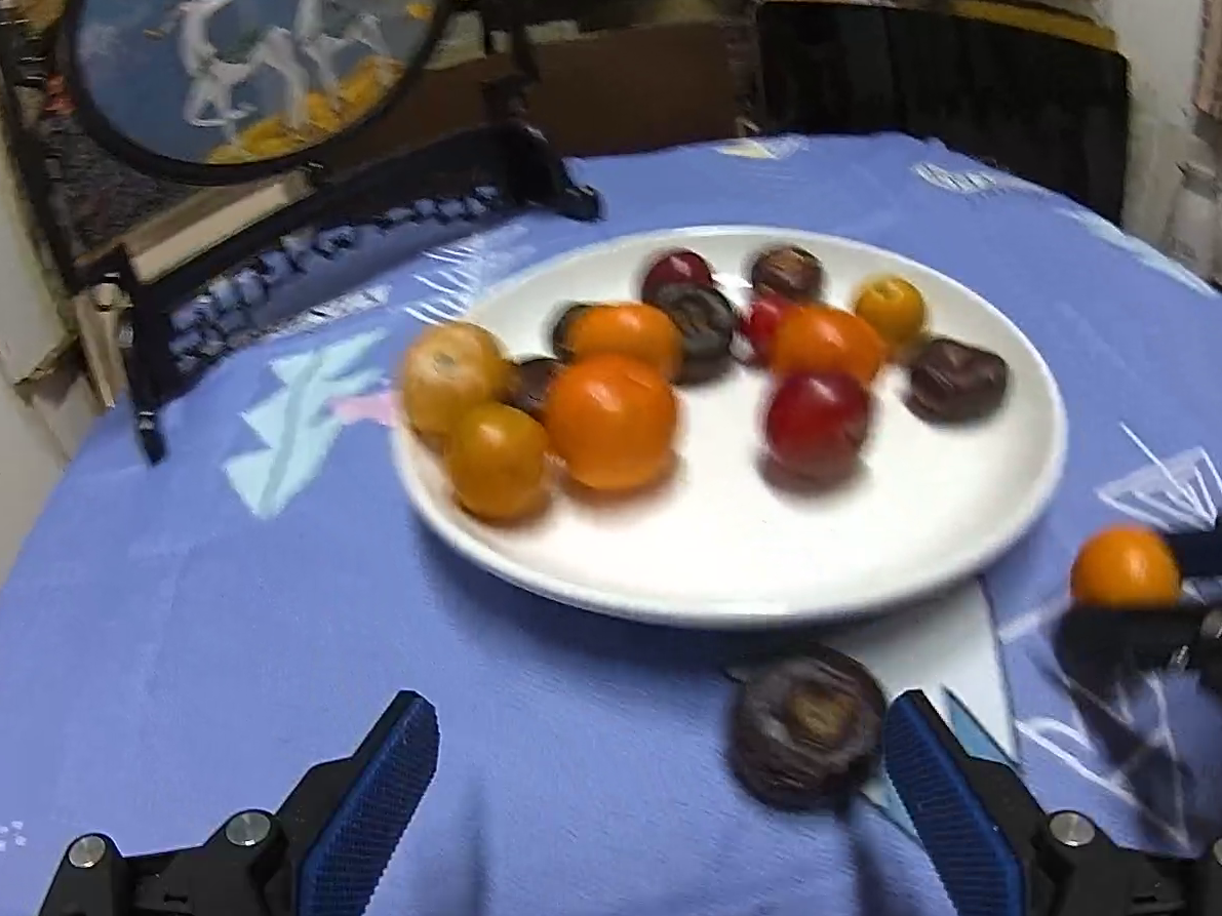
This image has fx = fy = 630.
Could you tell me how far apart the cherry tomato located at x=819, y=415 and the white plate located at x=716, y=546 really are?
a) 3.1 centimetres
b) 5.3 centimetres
b
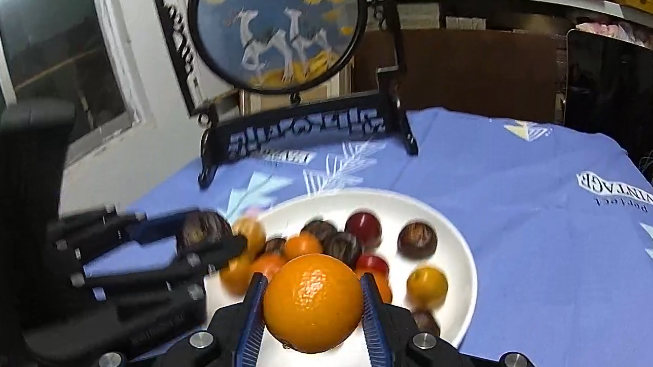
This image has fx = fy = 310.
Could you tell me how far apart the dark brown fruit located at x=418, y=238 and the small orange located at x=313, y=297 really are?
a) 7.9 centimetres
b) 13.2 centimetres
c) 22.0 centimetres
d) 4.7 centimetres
c
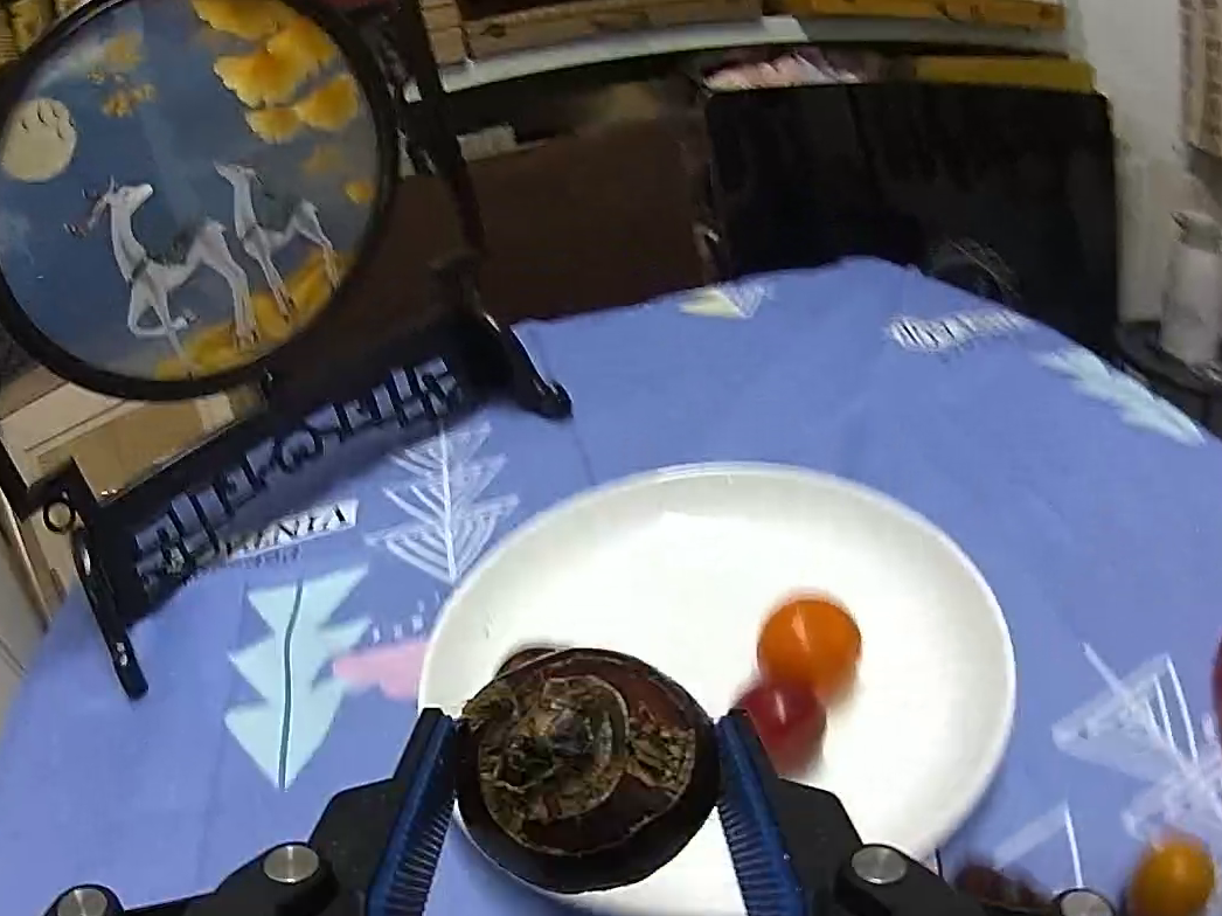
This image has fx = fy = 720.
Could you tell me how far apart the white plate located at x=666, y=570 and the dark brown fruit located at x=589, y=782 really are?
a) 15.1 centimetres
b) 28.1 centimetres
b
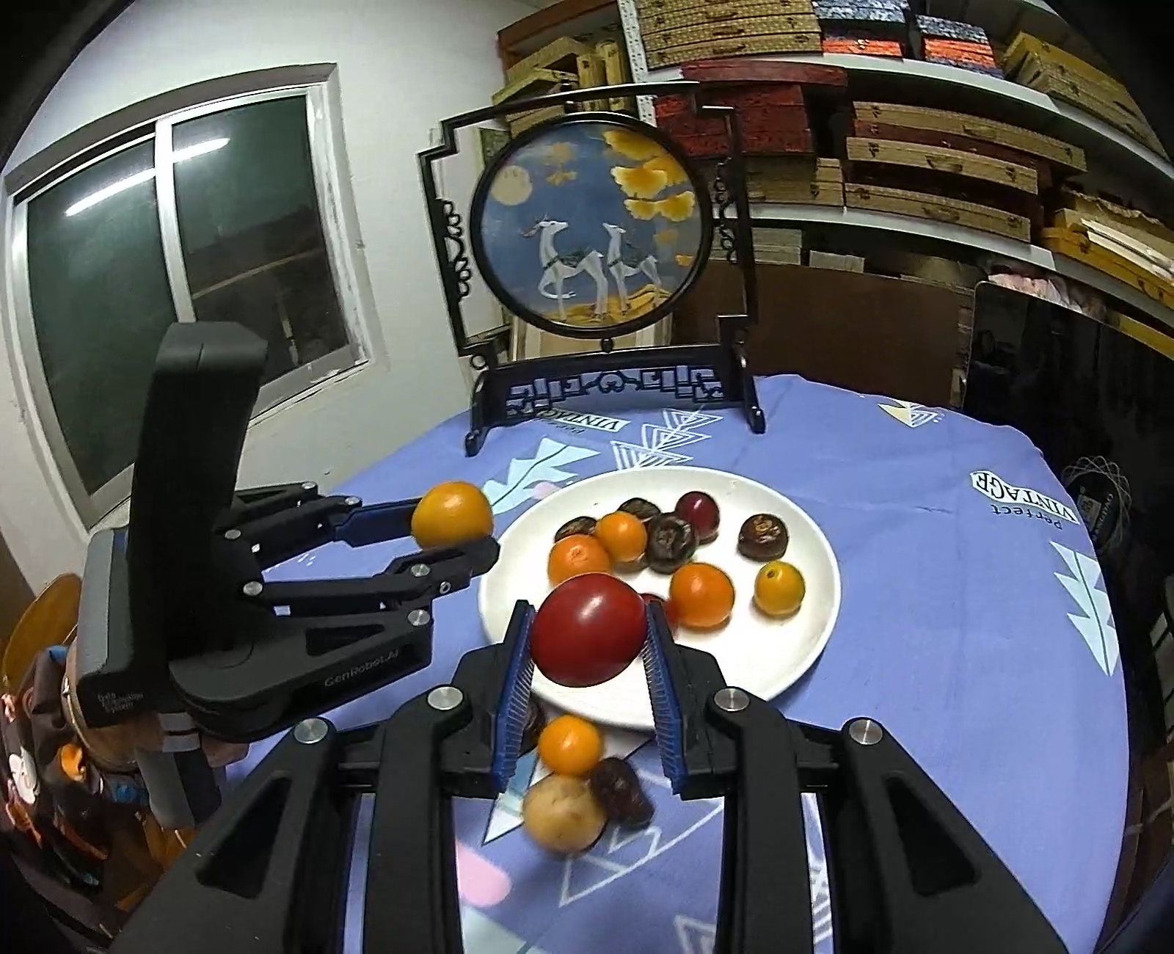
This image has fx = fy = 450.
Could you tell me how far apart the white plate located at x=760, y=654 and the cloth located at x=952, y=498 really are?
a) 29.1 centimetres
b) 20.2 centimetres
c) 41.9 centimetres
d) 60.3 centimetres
a
